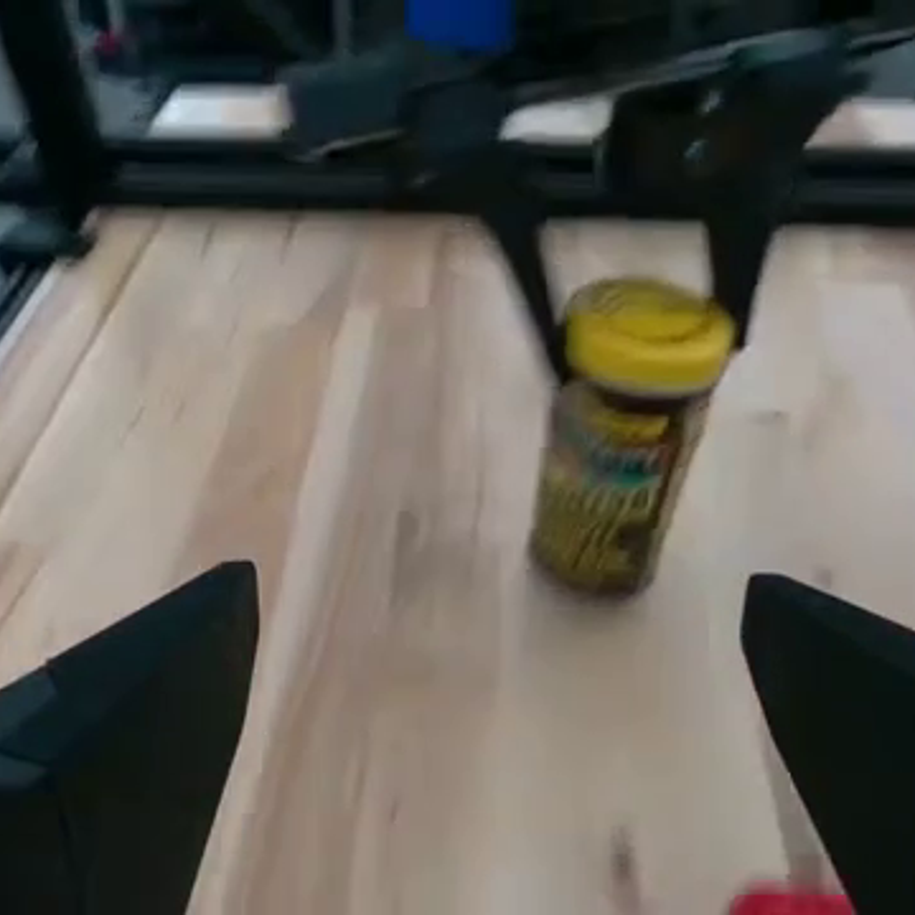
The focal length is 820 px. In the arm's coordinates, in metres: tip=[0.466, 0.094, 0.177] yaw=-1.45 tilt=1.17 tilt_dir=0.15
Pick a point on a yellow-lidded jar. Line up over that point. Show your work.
Yellow-lidded jar: at (646, 331)
Spot straight below the gripper: below the picture
Offset right in the picture ≈ 0.049 m
Offset up in the picture ≈ 0.129 m
Picture right, in the arm's axes = (cos(yaw), sin(yaw)) = (cos(-1.45), sin(-1.45)) = (0.121, -0.993)
Picture up, in the arm's axes = (-sin(yaw), cos(yaw)) = (0.993, 0.121)
Move = offset right * picture right + offset up * picture up = 0.049 * (0.121, -0.993) + 0.129 * (0.993, 0.121) = (0.134, -0.033) m
Target = tip + move = (0.466, 0.094) + (0.134, -0.033) = (0.600, 0.061) m
Distance to move = sqrt(0.134^2 + (-0.033)^2) = 0.138 m
Already lined up (within 0.02 m)? 0.138 >= 0.02, so no
